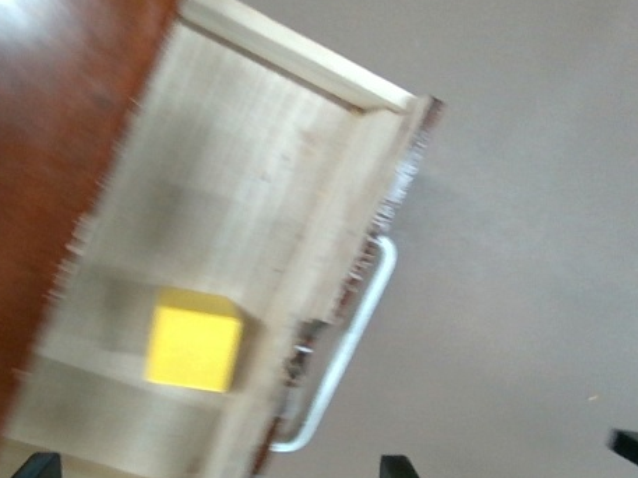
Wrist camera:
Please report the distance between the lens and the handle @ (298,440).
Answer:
370 millimeters
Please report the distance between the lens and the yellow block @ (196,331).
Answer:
324 millimeters
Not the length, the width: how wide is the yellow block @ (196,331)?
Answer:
52 millimeters
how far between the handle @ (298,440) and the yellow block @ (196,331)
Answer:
112 millimeters
